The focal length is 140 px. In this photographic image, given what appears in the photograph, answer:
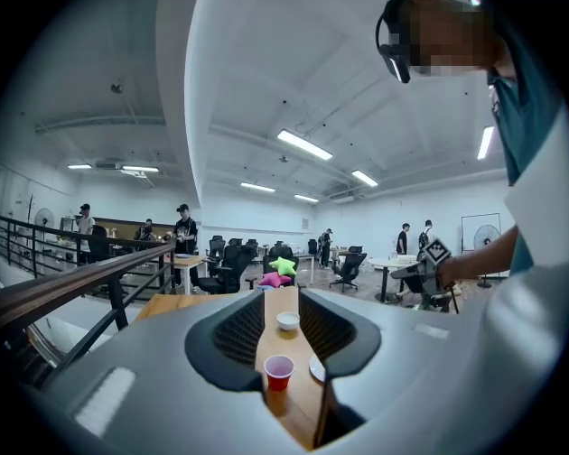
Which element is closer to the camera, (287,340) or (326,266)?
(287,340)

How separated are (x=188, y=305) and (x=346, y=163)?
4976 millimetres

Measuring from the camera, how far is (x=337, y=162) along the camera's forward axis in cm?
397.2

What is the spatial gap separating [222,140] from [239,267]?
10.374ft

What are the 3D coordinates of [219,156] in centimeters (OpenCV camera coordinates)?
(-201.1, -218.4, 363.1)

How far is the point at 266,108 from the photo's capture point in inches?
85.25

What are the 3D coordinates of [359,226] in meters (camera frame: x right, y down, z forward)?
(3.020, -0.046, 5.113)

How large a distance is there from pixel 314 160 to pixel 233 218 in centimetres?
384.0

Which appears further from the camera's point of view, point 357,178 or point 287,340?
point 357,178

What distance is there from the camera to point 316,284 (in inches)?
131.05

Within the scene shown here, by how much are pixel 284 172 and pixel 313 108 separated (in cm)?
272.9

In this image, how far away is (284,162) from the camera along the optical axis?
9.289 feet

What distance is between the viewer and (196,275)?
7.715 ft

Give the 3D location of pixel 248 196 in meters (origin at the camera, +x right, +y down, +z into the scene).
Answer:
(-1.567, -1.371, 5.743)

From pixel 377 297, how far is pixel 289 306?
2.56 m

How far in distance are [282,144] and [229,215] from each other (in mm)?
3526

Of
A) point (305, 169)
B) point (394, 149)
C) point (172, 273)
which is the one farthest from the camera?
point (305, 169)

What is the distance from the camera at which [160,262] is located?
131.1 cm

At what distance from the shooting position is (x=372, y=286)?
9.500ft

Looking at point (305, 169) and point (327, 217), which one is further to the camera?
point (327, 217)

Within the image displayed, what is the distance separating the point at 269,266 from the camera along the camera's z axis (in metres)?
1.83

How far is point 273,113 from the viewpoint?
2.29 m

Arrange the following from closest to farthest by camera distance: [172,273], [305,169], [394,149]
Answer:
1. [172,273]
2. [394,149]
3. [305,169]
